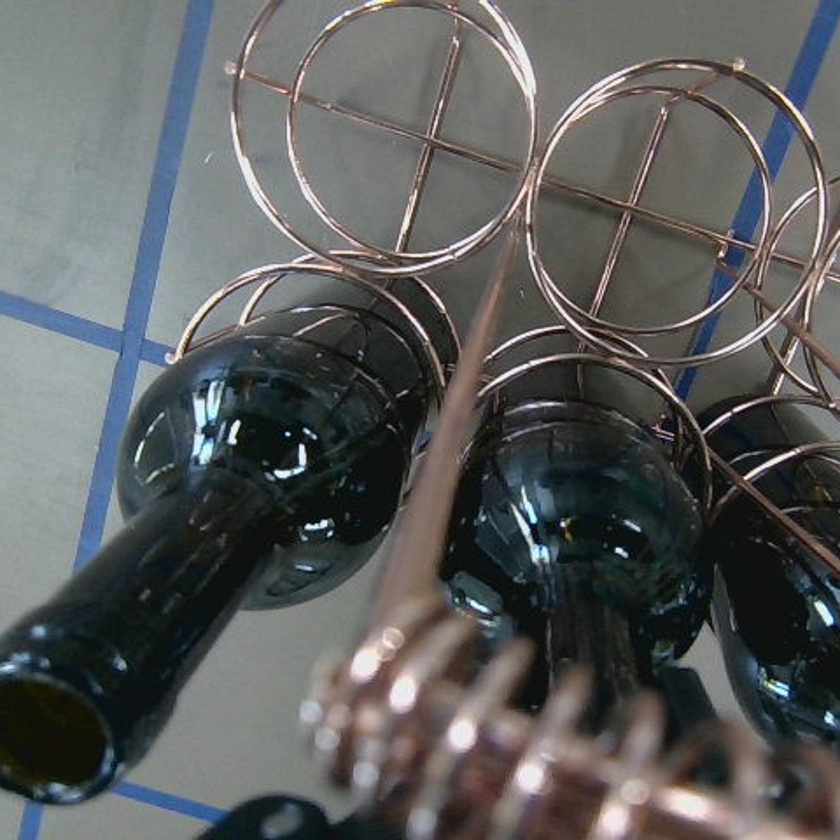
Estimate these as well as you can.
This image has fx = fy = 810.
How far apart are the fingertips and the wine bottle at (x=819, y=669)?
~8.0 cm
